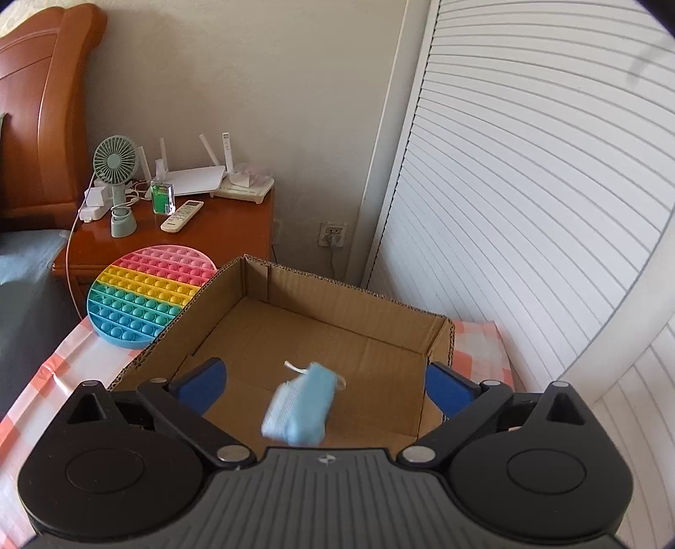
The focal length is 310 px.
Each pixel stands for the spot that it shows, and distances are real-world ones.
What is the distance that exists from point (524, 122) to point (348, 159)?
0.574 meters

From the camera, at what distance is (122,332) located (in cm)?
31.9

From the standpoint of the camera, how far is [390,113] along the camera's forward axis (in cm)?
75.6

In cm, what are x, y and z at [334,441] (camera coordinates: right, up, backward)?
(0.7, -13.7, -26.1)

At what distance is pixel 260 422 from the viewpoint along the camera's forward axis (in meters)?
0.266

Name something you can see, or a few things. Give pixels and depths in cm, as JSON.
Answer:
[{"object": "open cardboard box", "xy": [371, 296], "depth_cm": 33.4}, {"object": "rainbow pop-it disc", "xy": [148, 292], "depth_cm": 37.0}, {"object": "blue face mask", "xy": [302, 406], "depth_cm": 25.0}, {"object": "wooden nightstand", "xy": [228, 224], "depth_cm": 64.6}, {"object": "fan", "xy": [116, 182], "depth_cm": 51.0}]

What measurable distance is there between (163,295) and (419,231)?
568 millimetres

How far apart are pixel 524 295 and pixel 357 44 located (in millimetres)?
724

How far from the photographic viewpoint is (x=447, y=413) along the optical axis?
0.110 meters

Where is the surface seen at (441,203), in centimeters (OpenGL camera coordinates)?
(24.1, 18.0, -61.1)

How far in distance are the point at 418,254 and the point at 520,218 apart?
1.113 feet

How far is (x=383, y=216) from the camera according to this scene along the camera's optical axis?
0.927 metres

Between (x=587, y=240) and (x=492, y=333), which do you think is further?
(x=492, y=333)

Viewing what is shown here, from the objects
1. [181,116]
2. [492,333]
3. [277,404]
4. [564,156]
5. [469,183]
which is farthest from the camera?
[181,116]

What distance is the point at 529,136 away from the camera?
0.340m

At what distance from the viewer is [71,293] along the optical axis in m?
0.490

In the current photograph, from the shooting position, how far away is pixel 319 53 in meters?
0.644

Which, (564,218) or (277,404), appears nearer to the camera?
(277,404)
